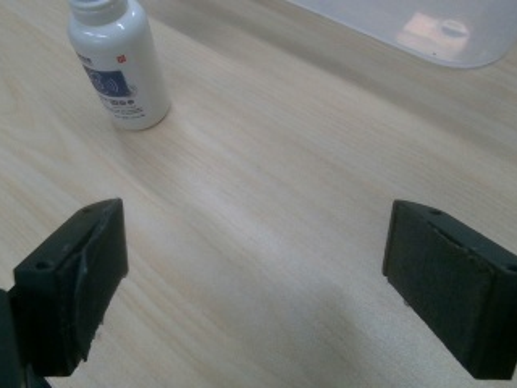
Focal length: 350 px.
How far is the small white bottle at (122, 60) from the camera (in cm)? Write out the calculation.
Real size ≈ 2.9 cm
Opposite edges: (86, 70), (156, 52)
Size in pixels = √((156 − 86)² + (70 − 52)²) = 72 px
Depth = focal length × real size ÷ size in pixels = 350 × 2.9 ÷ 72 = 14.1 cm
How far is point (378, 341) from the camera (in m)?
0.119
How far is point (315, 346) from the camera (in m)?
0.120
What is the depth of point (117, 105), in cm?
15.2
